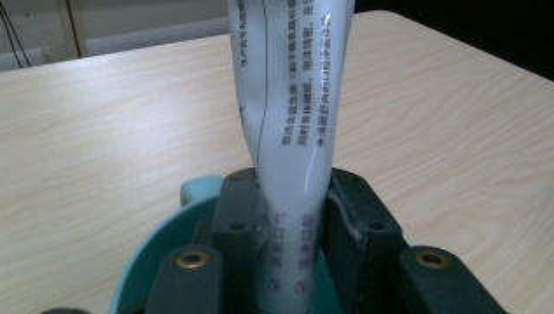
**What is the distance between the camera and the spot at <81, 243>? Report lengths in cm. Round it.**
22 centimeters

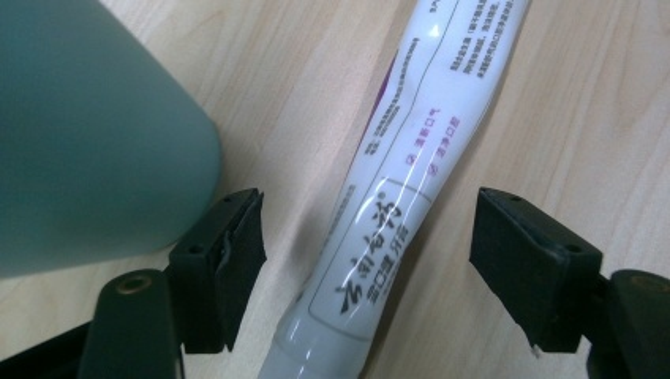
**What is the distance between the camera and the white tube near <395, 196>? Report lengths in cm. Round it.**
10 centimeters

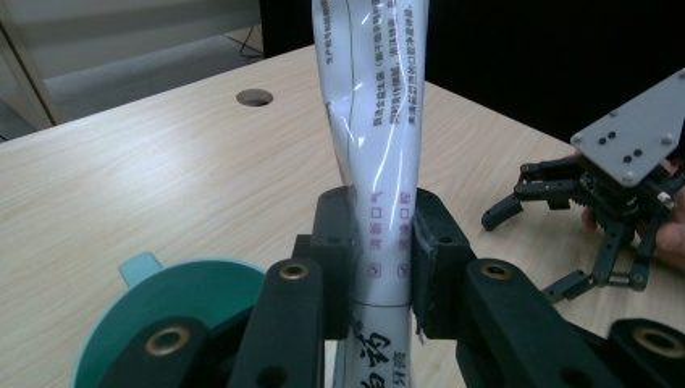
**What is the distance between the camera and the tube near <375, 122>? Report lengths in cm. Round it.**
9 centimeters

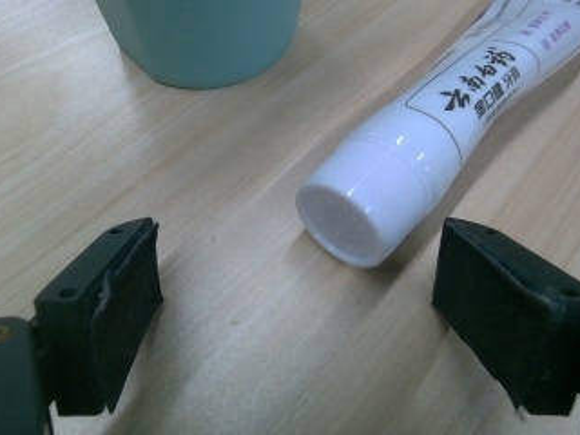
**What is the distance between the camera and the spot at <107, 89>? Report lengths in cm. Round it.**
14 centimeters

